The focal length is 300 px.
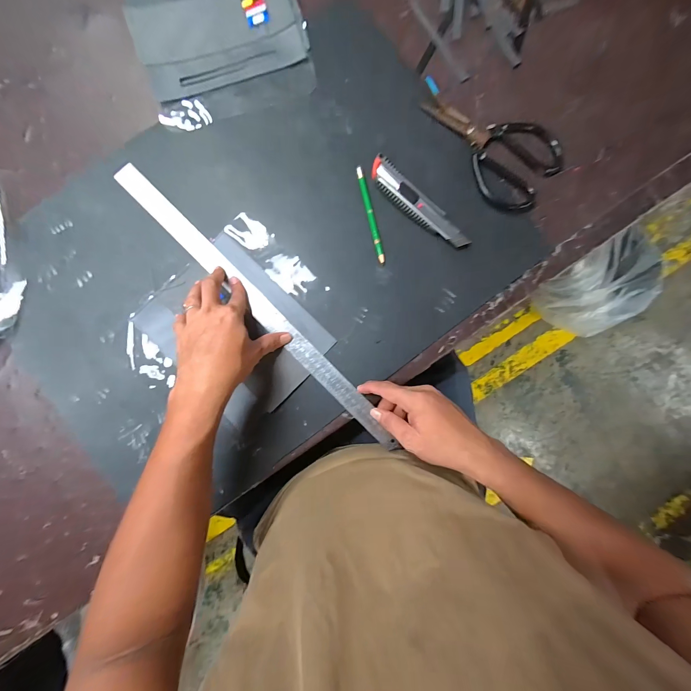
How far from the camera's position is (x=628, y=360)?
119.9 centimetres

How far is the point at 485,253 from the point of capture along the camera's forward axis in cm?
41.2

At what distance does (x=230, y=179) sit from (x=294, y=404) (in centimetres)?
32.2

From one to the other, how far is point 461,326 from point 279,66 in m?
0.453

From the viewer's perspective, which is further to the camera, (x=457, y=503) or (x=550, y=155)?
(x=550, y=155)

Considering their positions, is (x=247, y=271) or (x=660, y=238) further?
(x=660, y=238)

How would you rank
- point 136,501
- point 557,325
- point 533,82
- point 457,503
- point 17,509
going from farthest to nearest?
1. point 557,325
2. point 533,82
3. point 17,509
4. point 457,503
5. point 136,501

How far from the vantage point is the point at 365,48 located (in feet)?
1.407

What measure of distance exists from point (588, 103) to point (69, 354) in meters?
0.807

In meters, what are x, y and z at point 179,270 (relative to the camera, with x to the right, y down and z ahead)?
(-0.227, -0.103, 0.404)

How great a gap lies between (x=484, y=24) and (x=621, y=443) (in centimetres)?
144.6

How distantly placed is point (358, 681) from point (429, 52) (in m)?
0.688

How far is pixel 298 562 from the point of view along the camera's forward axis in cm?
27.4

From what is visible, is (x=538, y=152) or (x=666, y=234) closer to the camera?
(x=538, y=152)

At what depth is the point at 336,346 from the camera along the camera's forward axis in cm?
40.4

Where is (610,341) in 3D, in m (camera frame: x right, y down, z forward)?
(1.093, -0.016, 1.217)

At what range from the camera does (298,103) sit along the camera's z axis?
1.367ft

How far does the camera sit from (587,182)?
0.426 meters

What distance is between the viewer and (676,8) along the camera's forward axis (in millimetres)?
440

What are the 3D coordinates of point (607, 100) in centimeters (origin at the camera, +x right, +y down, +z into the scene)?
(38.0, -35.5, 42.7)

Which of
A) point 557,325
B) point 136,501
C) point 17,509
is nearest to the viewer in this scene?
point 136,501

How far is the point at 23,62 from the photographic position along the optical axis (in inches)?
16.30
